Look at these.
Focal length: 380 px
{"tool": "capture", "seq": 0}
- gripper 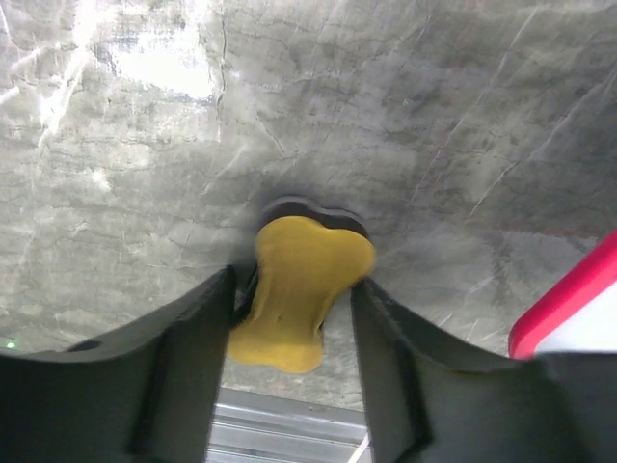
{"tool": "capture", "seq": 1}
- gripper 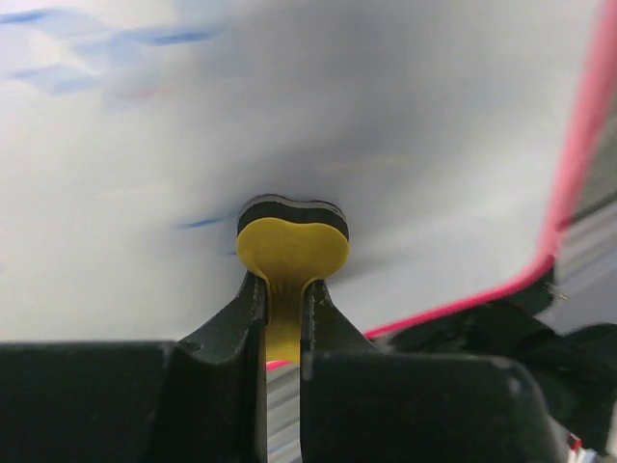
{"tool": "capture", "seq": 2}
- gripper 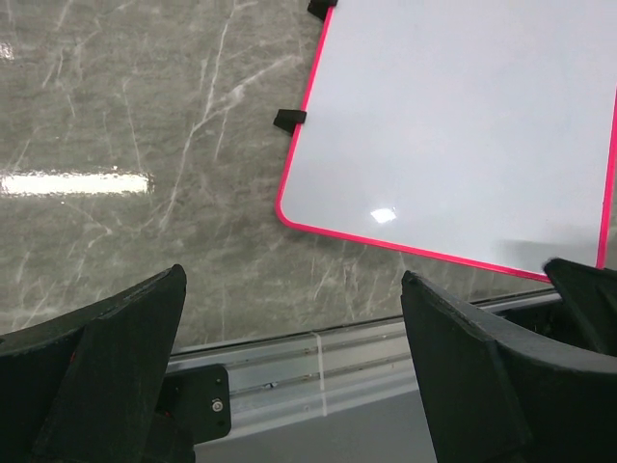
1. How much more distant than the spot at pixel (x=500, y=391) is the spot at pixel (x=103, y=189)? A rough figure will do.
276 mm
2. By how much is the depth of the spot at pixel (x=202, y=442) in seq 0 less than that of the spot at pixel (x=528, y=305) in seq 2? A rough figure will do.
455 mm
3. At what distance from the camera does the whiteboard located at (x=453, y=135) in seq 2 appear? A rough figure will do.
366 mm
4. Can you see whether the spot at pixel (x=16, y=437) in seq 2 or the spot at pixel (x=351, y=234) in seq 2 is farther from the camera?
The spot at pixel (x=351, y=234) in seq 2
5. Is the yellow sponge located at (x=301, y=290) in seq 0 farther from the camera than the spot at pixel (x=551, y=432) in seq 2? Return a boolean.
True
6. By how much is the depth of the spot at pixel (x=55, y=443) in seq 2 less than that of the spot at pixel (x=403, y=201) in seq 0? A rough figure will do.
56 mm
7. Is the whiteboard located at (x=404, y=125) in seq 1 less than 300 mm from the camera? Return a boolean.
True
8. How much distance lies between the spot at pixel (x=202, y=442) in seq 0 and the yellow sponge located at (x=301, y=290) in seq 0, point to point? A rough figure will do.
54 mm
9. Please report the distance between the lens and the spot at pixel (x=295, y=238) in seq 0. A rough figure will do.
122 mm
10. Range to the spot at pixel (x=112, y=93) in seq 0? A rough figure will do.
114 mm
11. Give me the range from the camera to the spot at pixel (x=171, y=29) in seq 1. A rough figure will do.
99 mm
